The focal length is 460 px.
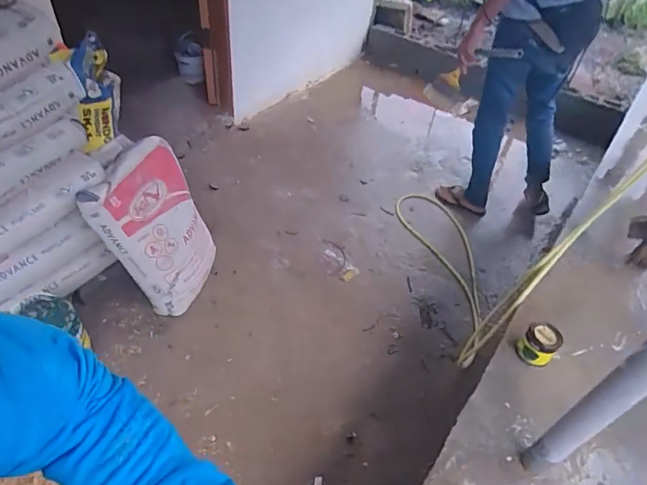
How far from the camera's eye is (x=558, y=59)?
161.8 cm

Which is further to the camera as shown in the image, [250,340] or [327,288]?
[327,288]

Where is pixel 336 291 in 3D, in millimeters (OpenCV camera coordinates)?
(48, 193, 1787)

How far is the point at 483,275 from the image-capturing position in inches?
74.81

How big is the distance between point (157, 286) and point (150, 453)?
1248 millimetres

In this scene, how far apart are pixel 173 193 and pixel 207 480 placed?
1319mm

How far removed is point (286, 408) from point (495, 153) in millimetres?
1362

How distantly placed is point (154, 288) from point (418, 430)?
954 mm

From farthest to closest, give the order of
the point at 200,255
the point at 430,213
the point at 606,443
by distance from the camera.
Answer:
the point at 430,213 → the point at 200,255 → the point at 606,443

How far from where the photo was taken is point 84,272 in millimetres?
1521

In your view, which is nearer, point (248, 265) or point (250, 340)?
point (250, 340)

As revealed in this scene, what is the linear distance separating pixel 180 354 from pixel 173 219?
464 millimetres

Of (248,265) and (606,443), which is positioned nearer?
(606,443)

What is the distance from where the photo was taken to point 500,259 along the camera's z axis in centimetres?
203.9

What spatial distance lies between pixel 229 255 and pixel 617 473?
1.400m

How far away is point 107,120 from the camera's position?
146.8 centimetres

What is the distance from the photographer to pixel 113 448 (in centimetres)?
34.5

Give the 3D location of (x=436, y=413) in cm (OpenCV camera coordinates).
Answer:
(34.1, 52.0, 141.6)

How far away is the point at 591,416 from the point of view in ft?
2.326

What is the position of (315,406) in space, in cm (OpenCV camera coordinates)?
(-2.6, 51.6, 144.3)

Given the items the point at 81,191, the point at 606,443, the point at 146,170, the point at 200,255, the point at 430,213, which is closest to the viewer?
the point at 606,443

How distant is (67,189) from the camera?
1286 mm

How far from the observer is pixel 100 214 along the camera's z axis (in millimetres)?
1330
